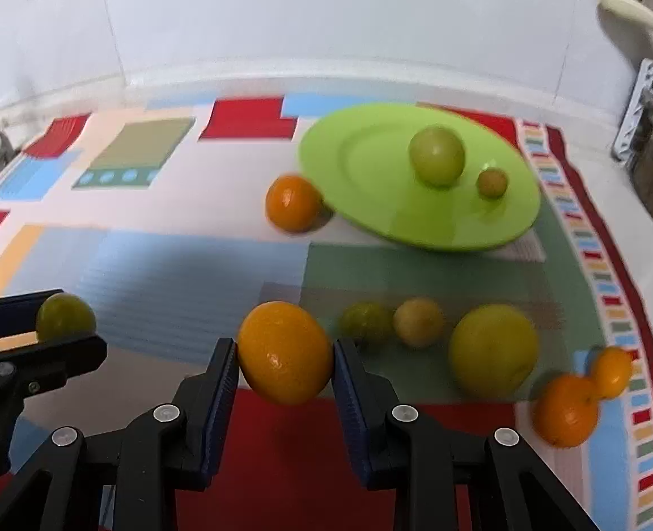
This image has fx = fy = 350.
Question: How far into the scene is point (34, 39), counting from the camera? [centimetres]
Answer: around 30.3 centimetres

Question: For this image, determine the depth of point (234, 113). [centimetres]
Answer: around 37.2 centimetres

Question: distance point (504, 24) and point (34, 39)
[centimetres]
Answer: around 65.6 centimetres

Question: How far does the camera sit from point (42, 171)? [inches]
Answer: around 12.6 inches

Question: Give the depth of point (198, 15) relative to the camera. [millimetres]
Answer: around 318 millimetres

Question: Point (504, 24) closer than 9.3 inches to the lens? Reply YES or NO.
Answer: NO

